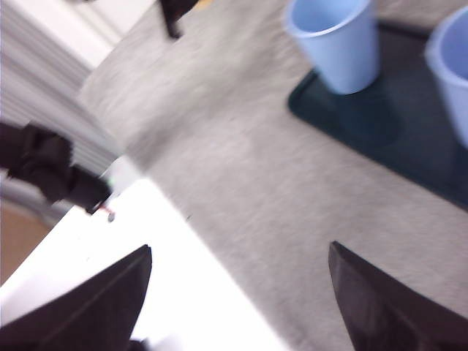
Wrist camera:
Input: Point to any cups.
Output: (336, 40)
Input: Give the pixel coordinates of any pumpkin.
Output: not in view
